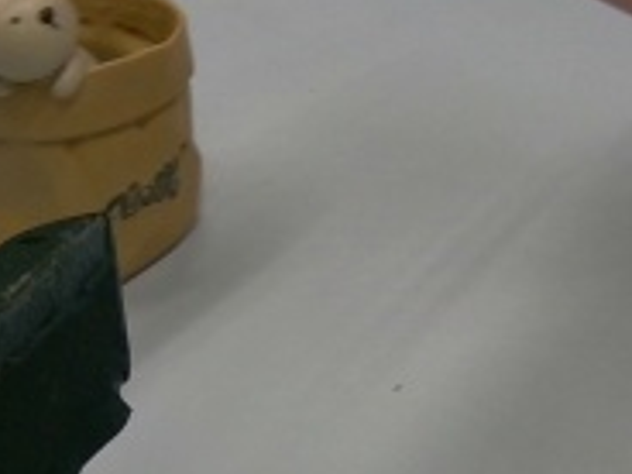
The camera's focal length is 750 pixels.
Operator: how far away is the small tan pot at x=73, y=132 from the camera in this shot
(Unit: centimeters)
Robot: 21.7
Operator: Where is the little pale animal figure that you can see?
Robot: On the rim of the tan pot
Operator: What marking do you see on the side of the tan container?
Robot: It has dark, blurry lettering on its side.
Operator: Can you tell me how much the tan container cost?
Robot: No, I can't tell its price.
